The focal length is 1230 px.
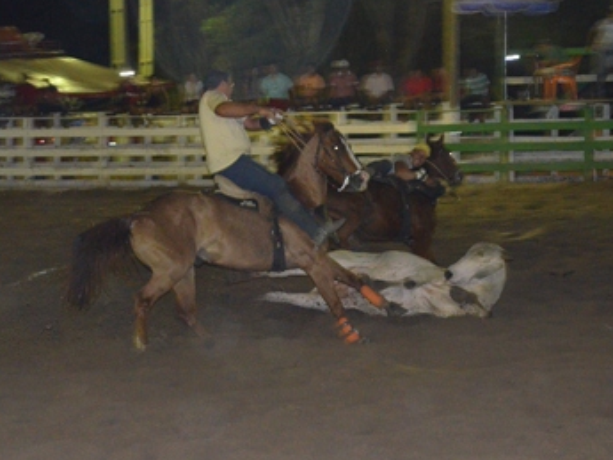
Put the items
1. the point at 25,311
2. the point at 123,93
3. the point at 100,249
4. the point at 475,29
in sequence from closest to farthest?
the point at 100,249
the point at 25,311
the point at 123,93
the point at 475,29

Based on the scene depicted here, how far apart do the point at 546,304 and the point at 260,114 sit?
2.91 m

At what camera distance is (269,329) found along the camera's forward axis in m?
9.21

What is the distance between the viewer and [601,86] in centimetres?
2244

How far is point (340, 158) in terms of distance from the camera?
29.3 feet

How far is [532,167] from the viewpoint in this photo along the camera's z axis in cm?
1940

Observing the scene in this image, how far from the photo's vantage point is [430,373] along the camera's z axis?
300 inches

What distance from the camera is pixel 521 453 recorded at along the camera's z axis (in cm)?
605

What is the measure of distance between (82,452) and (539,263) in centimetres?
637

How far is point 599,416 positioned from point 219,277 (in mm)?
5644

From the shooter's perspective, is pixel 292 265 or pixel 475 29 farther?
pixel 475 29

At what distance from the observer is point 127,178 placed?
71.9 ft

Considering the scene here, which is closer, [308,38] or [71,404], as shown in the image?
[71,404]

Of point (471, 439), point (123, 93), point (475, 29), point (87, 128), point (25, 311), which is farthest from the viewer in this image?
point (475, 29)

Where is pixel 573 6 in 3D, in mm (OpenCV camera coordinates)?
(6811, -5721, 31572)

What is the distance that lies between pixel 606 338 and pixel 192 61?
2435 cm

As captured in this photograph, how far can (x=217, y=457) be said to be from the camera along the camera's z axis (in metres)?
6.13

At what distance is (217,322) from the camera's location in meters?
9.54

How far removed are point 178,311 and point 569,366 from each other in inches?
118

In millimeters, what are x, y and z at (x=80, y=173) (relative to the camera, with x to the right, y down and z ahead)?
(-3963, -998, 21514)

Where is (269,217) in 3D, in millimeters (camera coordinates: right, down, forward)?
(-268, -89, 8797)

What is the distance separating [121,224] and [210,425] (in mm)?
2234

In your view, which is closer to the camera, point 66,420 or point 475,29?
point 66,420
